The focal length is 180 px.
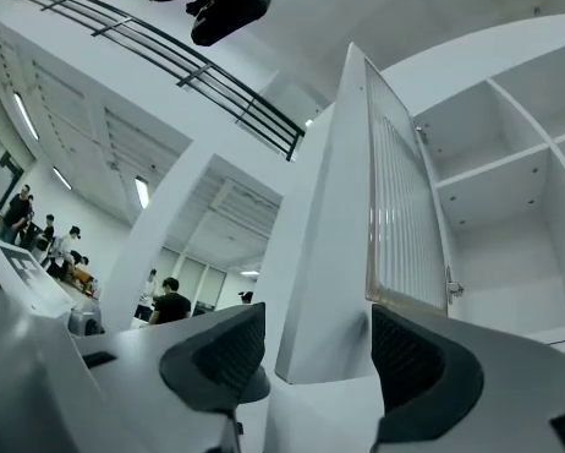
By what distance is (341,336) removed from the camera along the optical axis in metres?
0.089

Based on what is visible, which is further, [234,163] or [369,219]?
[234,163]

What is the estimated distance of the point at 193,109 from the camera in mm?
1487

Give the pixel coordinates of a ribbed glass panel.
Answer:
(404, 216)

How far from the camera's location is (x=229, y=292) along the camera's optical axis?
18.751 feet

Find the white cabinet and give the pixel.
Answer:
(560,179)

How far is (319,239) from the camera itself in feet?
0.360

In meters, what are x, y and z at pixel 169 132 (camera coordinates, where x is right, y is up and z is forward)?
(-1.034, 0.810, 1.456)

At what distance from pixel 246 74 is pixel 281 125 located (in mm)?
1203

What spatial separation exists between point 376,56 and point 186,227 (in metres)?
5.009

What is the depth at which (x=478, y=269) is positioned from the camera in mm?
313

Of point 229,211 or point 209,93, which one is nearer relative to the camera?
point 209,93

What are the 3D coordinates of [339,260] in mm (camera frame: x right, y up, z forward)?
(35, -21, 110)

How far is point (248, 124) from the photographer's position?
2.039 metres

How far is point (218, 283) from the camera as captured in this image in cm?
597.4

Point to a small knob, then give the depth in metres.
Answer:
(453, 292), 0.208 metres

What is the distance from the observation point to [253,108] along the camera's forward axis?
2.166 meters

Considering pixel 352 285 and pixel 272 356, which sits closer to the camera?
pixel 352 285

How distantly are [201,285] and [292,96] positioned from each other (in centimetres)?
577.5

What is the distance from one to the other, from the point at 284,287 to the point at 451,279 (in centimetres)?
98.6
